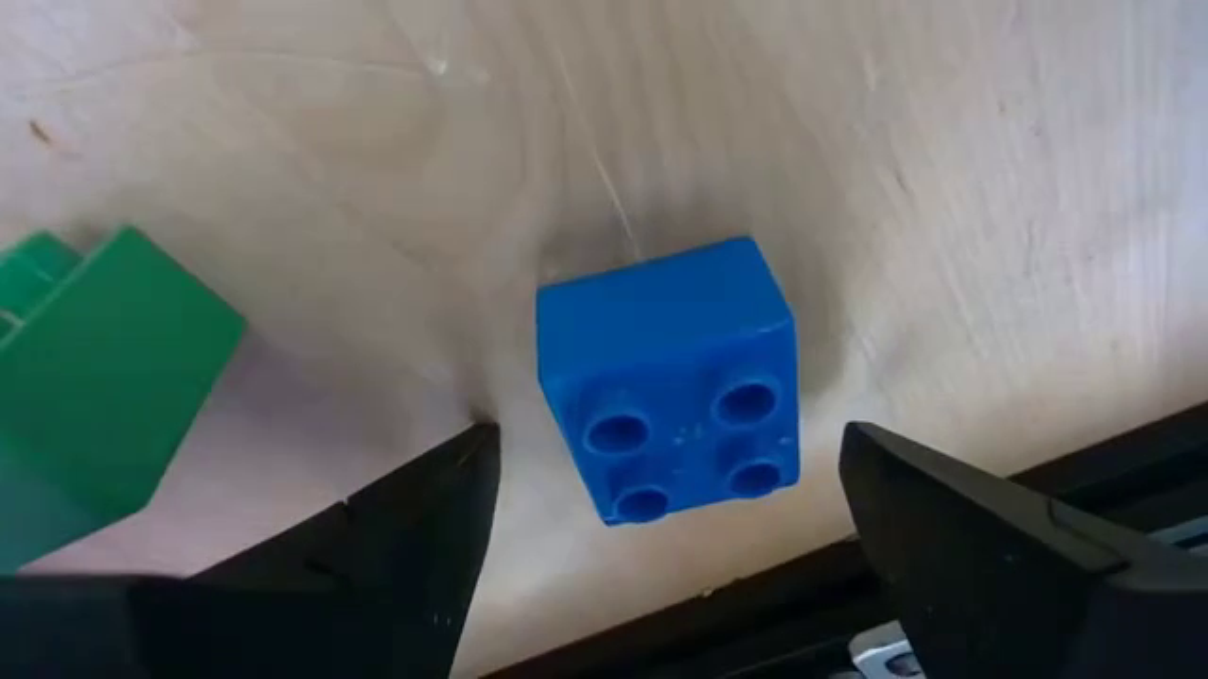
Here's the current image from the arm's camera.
- Tell me the distance between the smooth wooden table @ x=944, y=170 and the small blue studded plastic block @ x=672, y=378. Answer in centimetres. Format: JSON
- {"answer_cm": 4.8}
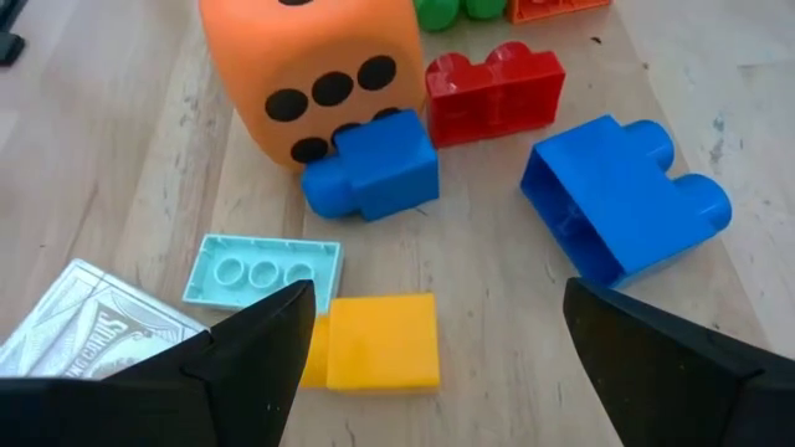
- Tell me the distance between the larger blue block @ x=621, y=212 and the small yellow block @ x=378, y=344. Answer in centimetres. Format: JSON
- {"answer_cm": 10.2}
